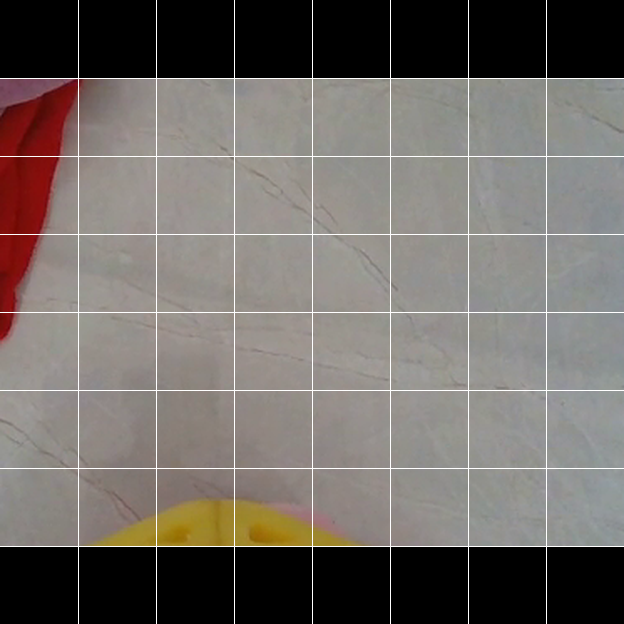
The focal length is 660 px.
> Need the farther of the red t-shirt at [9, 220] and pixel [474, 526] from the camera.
pixel [474, 526]
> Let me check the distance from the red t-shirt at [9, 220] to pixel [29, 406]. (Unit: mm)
58
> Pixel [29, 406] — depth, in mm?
196
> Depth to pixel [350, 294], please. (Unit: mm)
222
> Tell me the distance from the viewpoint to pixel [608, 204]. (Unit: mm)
245
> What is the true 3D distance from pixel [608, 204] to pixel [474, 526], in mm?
121
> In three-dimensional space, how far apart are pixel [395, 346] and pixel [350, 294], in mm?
23
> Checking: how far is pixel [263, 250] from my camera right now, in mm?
217
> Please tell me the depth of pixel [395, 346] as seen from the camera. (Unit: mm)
223
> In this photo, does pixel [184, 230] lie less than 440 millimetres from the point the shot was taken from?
yes
